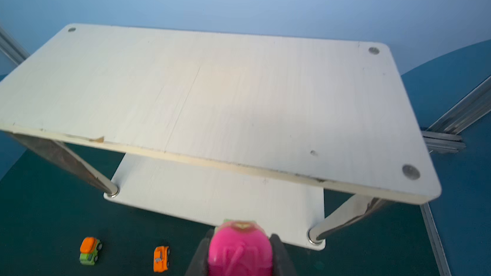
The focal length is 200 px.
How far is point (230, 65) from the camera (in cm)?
25.4
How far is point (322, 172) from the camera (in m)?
0.17
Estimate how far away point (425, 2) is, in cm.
31.6
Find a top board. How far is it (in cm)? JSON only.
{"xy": [292, 109], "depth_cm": 20.9}
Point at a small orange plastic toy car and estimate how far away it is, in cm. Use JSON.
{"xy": [162, 250], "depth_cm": 43.7}
